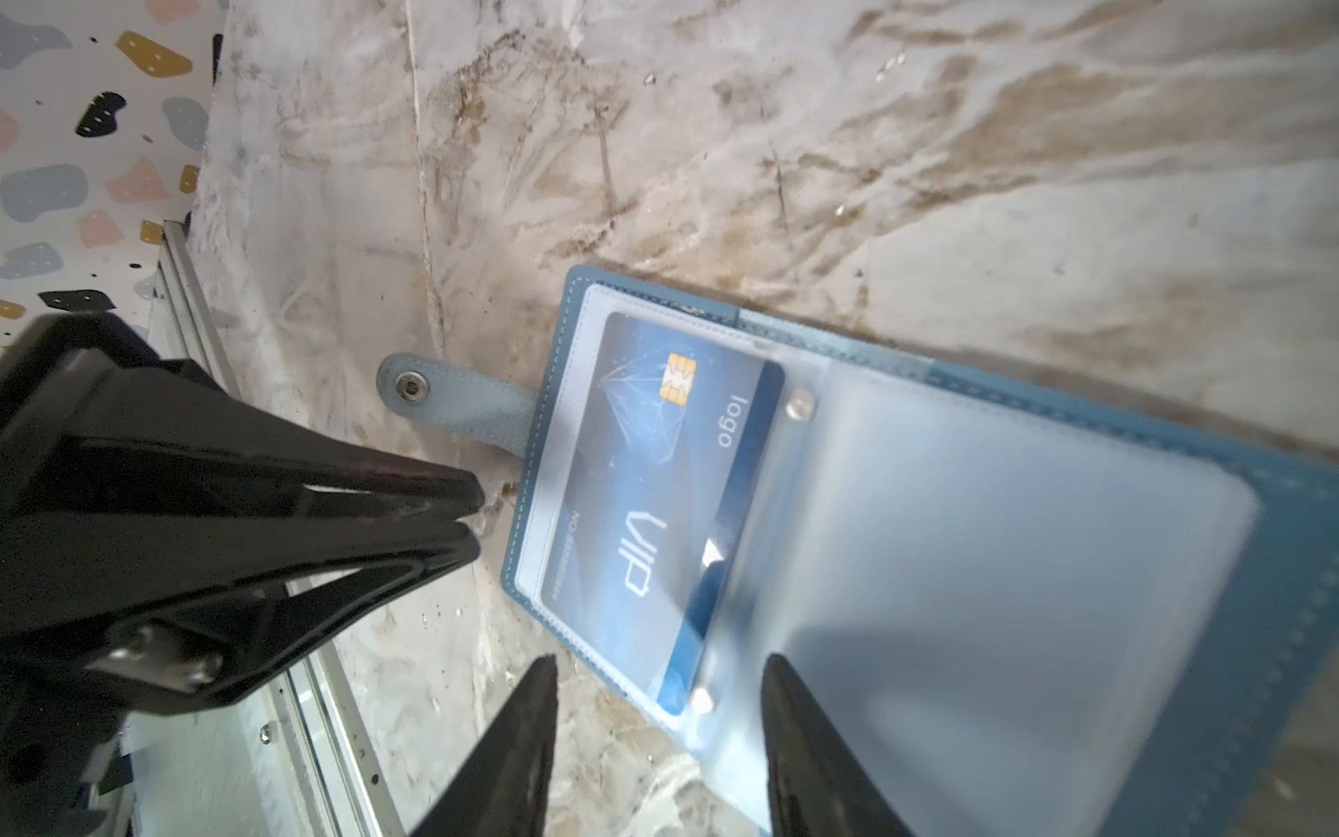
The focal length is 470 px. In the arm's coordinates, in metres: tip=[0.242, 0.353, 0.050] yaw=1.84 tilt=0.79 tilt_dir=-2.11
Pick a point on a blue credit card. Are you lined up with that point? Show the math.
Blue credit card: at (681, 402)
Spot straight below the gripper: (705, 644)
Offset right in the picture ≈ -0.005 m
Offset up in the picture ≈ 0.054 m
Picture right, in the arm's axes = (cos(yaw), sin(yaw)) = (cos(1.84), sin(1.84)) = (-0.266, 0.964)
Picture up, in the arm's axes = (-sin(yaw), cos(yaw)) = (-0.964, -0.266)
Move = offset right · picture right + offset up · picture up = -0.005 · (-0.266, 0.964) + 0.054 · (-0.964, -0.266) = (-0.051, -0.019) m
Target = tip + move = (0.242, 0.353) + (-0.051, -0.019) = (0.191, 0.334) m
Distance to move = √((-0.051)² + (-0.019)²) = 0.054 m
Lined up (within 0.02 m)? 0.054 ≥ 0.02, so no
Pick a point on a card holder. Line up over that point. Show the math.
Card holder: at (1039, 579)
Spot straight below the gripper: (705, 644)
Offset right in the picture ≈ 0.063 m
Offset up in the picture ≈ 0.022 m
Picture right, in the arm's axes = (cos(yaw), sin(yaw)) = (cos(1.84), sin(1.84)) = (-0.266, 0.964)
Picture up, in the arm's axes = (-sin(yaw), cos(yaw)) = (-0.964, -0.266)
Move = offset right · picture right + offset up · picture up = 0.063 · (-0.266, 0.964) + 0.022 · (-0.964, -0.266) = (-0.038, 0.055) m
Target = tip + move = (0.242, 0.353) + (-0.038, 0.055) = (0.204, 0.408) m
Distance to move = √((-0.038)² + 0.055²) = 0.067 m
Lined up already (within 0.02 m)? 0.067 ≥ 0.02, so no
